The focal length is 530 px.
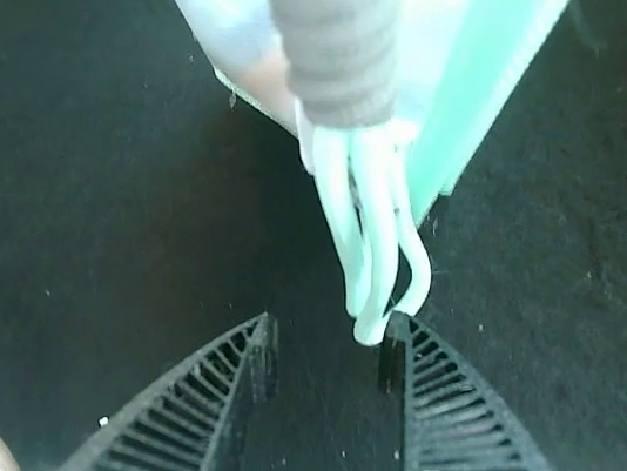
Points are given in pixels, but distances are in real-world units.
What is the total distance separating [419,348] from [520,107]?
17.9 cm

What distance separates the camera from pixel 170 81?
0.303 metres

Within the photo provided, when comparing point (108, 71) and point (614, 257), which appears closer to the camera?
point (614, 257)

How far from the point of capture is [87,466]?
84 mm

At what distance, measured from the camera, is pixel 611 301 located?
0.203m

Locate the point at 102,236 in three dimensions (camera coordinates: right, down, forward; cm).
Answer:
(-10.2, 0.1, 25.6)

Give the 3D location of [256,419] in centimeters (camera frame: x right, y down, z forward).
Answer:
(-2.2, 7.1, 20.2)

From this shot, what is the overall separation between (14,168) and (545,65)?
28.1cm

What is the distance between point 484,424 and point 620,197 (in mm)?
170

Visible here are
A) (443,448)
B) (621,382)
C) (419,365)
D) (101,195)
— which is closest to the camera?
(443,448)

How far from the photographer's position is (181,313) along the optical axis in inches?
9.01

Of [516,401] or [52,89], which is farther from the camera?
[52,89]

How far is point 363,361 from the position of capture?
0.679 ft

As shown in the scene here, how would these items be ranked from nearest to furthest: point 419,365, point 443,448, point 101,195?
point 443,448, point 419,365, point 101,195

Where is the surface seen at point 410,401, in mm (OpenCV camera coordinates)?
(19, 32, 100)

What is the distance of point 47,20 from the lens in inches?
13.76

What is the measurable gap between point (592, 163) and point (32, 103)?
29.9 cm

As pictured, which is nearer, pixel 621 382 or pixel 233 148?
pixel 621 382

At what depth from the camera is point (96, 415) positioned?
21.3cm

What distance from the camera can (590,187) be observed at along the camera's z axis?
0.228 meters

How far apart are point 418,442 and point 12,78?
0.338m

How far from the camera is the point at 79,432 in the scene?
0.689 feet

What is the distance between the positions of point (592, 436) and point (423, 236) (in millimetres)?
97
